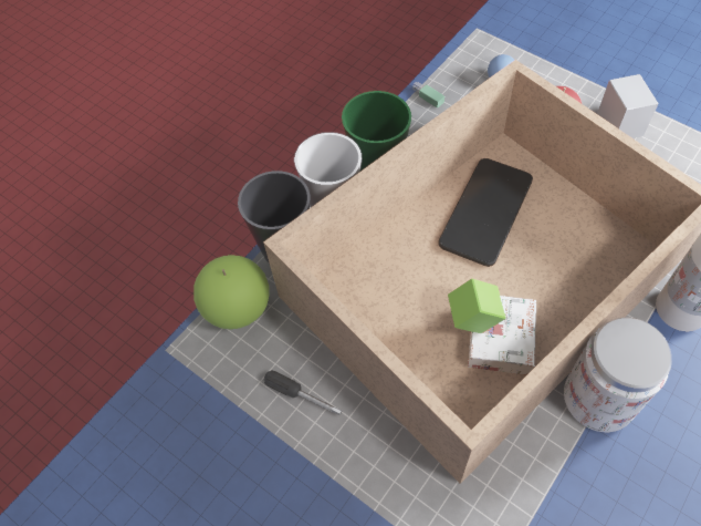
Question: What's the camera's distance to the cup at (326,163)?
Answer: Approx. 86.5 cm

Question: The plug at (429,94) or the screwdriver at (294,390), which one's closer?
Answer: The screwdriver

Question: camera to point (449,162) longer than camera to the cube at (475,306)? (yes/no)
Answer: Yes

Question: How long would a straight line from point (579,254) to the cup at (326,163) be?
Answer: Approx. 33.3 cm

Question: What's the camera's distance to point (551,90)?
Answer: Approx. 83.5 cm

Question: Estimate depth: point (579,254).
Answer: Approx. 84.9 cm

